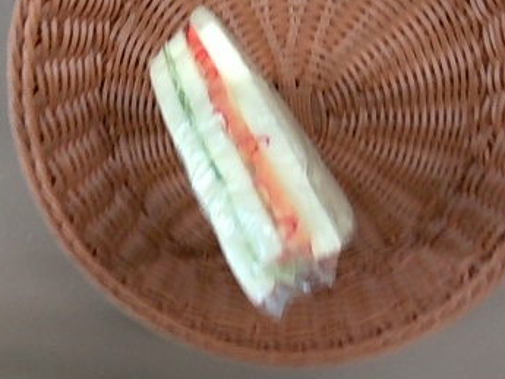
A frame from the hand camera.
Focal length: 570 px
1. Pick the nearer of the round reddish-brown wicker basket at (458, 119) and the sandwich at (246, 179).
The closer one is the sandwich.
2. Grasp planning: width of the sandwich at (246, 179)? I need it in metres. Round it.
Close to 0.06 m.
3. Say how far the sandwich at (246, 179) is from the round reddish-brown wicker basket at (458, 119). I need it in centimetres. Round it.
About 14 cm, straight-line.
